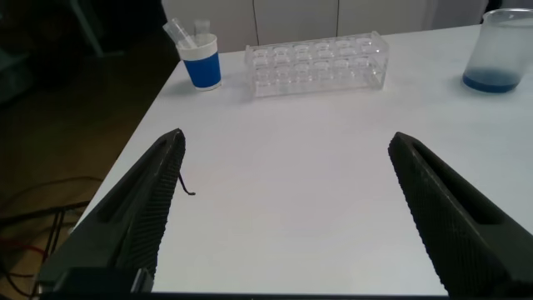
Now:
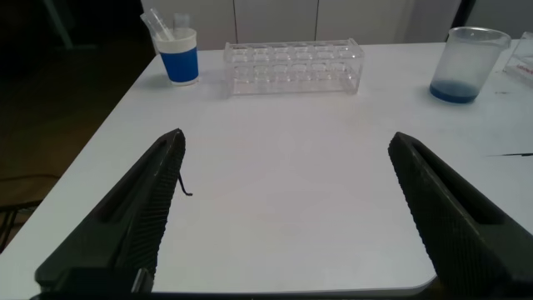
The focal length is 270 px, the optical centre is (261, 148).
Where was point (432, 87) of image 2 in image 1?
[466, 77]
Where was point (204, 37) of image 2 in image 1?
[225, 40]
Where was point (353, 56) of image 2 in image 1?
[377, 50]
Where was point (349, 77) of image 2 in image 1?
[373, 72]
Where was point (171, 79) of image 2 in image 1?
[195, 85]
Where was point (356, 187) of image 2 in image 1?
[384, 189]
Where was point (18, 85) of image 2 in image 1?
[59, 94]
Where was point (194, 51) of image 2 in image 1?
[215, 56]
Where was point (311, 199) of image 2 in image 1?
[336, 202]
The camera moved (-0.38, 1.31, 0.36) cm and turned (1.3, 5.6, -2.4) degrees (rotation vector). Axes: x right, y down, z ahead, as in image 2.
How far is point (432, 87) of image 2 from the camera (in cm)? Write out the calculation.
In image 1: (466, 77)
Lens distortion: small
With the camera's turn undone = (466, 77) rotated by (-1.3, -5.6, 2.4) degrees = (429, 95)
Parallax in y = 95 - 87 = 8 px, too small to triangulate
Depth: about 47.1 cm
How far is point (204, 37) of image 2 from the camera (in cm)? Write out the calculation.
In image 1: (225, 40)
Lens distortion: small
With the camera's turn undone = (225, 40) rotated by (-1.3, -5.6, 2.4) degrees = (203, 43)
Parallax in y = 43 - 37 = 6 px, too small to triangulate
Depth: about 131.9 cm
